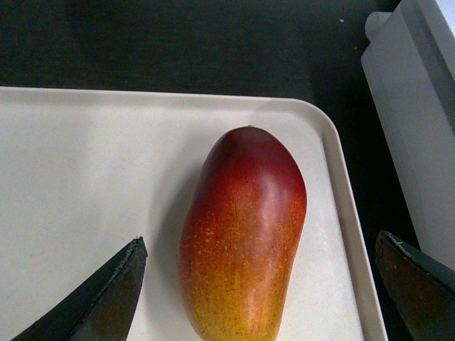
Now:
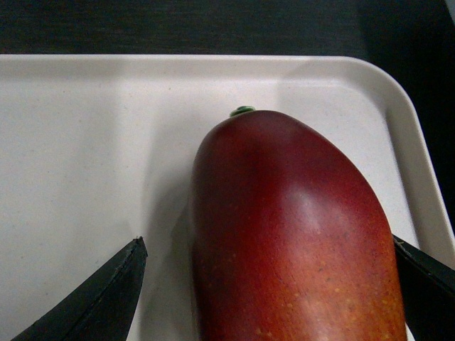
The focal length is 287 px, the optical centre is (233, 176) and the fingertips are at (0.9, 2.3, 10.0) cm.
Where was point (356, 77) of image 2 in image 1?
[302, 112]
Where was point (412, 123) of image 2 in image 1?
[336, 144]
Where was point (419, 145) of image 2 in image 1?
[339, 158]
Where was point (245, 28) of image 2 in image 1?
[231, 78]
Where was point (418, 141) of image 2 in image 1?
[339, 155]
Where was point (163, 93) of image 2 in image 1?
[175, 117]
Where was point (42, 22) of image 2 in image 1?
[97, 69]
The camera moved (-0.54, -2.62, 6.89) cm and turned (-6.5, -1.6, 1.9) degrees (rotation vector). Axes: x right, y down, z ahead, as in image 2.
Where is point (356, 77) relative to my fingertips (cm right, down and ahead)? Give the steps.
Same point in image 1: (302, 112)
Lens distortion: small
Without the rotation = (302, 112) rotated by (6.5, 1.6, -1.9) degrees = (310, 74)
Disparity in x = 310 - 356 = -46 px
Pixels from centre = 310 - 233 = 77 px
Depth = (focal length * move right - pixels from centre * move ahead) / disparity = (287 * (-0.54) - 77 * 6.89) / (-46) = (-154.98 - 530.53) / (-46) = -685.51 / (-46) = 14.9 cm
Right of the camera = (x - centre x) * depth / focal length = (356 - 233) * 14.9 / 287 = 6.4 cm
Down from the camera = (y - centre y) * depth / focal length = (77 - 176) * 14.9 / 287 = -5.1 cm
Offset = (right, down, depth) - fingertips = (6.4, -5.1, 14.9) - (0.9, 2.3, 10.0) = (5.5, -7.4, 4.9) cm
Between the fingers? no
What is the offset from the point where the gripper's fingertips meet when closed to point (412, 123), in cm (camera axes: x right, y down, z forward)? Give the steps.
Same point in image 1: (336, 144)
Lens distortion: small
Without the rotation = (336, 144) rotated by (6.5, 1.6, -1.9) degrees = (346, 106)
Disparity in x = 346 - 412 = -66 px
Pixels from centre = 346 - 233 = 113 px
Depth = (focal length * move right - pixels from centre * move ahead) / disparity = (287 * (-0.54) - 113 * 6.89) / (-66) = (-154.98 - 778.57) / (-66) = -933.55 / (-66) = 14.1 cm
Right of the camera = (x - centre x) * depth / focal length = (412 - 233) * 14.1 / 287 = 8.8 cm
Down from the camera = (y - centre y) * depth / focal length = (123 - 176) * 14.1 / 287 = -2.6 cm
Offset = (right, down, depth) - fingertips = (8.8, -2.6, 14.1) - (0.9, 2.3, 10.0) = (7.9, -4.9, 4.1) cm
Between the fingers? no
